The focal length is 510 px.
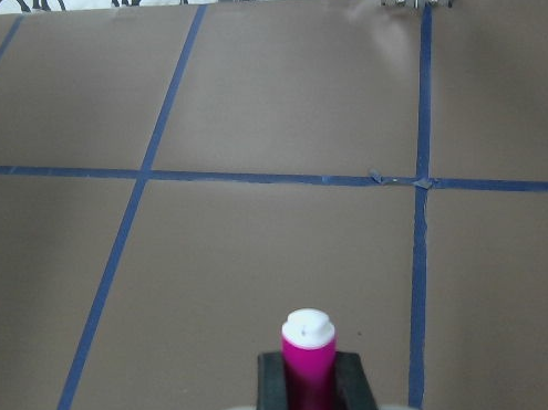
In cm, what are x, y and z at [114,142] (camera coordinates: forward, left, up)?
(49.8, 15.5, 6.1)

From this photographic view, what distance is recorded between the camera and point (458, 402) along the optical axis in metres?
0.329

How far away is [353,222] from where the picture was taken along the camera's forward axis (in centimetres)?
40.8

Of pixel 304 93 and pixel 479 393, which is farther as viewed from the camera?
pixel 304 93

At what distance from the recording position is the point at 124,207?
455 millimetres

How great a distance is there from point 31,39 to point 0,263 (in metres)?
0.301

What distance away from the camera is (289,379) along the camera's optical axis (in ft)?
0.464

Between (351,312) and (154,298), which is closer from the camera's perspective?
(351,312)

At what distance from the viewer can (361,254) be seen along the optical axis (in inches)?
15.47

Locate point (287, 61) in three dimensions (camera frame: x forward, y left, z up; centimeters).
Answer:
(51.4, -1.3, 14.4)

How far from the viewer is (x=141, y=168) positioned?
475 mm

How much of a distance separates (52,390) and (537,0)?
0.549 metres

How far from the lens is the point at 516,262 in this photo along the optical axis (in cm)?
36.9

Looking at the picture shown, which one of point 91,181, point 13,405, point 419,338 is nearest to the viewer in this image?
point 419,338

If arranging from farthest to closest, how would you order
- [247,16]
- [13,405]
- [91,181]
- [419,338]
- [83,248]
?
[247,16]
[91,181]
[83,248]
[13,405]
[419,338]

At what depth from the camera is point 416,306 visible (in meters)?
0.365

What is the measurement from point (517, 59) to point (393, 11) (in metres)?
0.132

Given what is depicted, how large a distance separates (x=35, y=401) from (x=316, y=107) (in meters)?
0.333

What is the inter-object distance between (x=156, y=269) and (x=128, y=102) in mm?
197

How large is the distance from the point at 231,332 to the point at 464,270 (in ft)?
0.572

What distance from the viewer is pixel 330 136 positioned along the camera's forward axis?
45.5 cm

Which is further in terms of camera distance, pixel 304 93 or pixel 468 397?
pixel 304 93

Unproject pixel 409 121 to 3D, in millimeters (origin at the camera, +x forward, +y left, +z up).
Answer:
(449, -118, 73)
